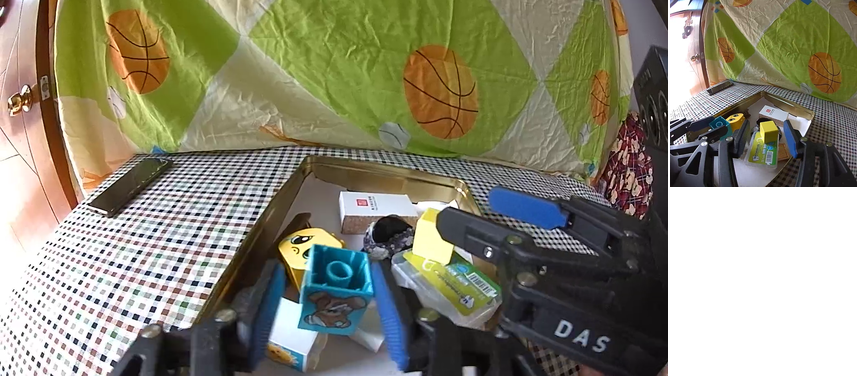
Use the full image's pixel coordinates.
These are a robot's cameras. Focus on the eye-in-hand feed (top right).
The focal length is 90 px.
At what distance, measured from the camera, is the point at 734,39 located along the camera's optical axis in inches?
15.53

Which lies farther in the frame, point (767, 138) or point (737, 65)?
point (737, 65)

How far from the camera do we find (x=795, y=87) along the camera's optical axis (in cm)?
39.4

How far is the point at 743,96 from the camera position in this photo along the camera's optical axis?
38.3 cm

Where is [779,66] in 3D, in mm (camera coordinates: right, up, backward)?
(70, 118, -369)

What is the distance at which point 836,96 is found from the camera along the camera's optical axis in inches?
11.17

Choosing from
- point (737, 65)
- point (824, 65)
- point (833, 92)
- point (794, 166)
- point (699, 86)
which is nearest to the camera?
point (794, 166)

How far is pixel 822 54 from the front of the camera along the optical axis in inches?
9.80

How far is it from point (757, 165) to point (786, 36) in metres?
0.39

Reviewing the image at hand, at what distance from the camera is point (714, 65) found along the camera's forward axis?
55.8cm

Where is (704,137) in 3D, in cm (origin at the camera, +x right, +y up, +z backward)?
(-8.0, -5.7, -8.9)

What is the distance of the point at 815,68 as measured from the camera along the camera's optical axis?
0.29 metres

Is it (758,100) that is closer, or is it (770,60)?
(758,100)

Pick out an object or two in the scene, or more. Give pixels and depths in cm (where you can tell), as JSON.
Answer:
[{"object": "green-labelled plastic case", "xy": [763, 150], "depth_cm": 12.3}, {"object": "teal toy block", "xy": [719, 124]}, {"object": "gold metal tray", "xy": [788, 102], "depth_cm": 26.2}, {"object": "white box", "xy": [773, 113], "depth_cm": 23.7}, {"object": "yellow cube", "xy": [768, 131], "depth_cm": 12.9}, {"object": "yellow face block", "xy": [735, 120], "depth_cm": 18.3}]

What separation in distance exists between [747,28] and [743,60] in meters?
0.17

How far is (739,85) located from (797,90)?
11.92 inches

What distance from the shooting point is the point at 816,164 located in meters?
0.12

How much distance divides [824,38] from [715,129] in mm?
404
